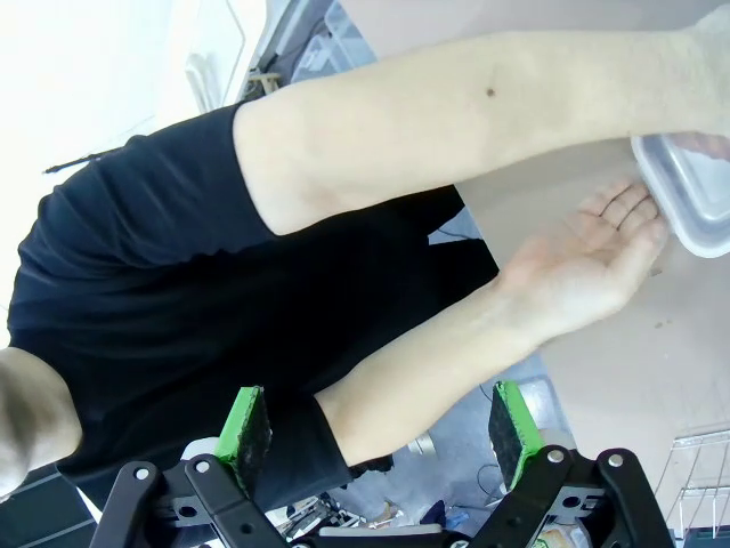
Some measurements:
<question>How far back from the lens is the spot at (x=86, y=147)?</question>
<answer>~208.1cm.</answer>
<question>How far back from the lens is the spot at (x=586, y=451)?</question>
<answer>~47.2cm.</answer>
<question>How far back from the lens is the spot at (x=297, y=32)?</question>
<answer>~187.9cm.</answer>
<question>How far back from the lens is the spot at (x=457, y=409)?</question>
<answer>~197.6cm.</answer>
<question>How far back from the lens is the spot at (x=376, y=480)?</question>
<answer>~304.7cm.</answer>
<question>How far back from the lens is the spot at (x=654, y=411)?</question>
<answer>~37.7cm.</answer>
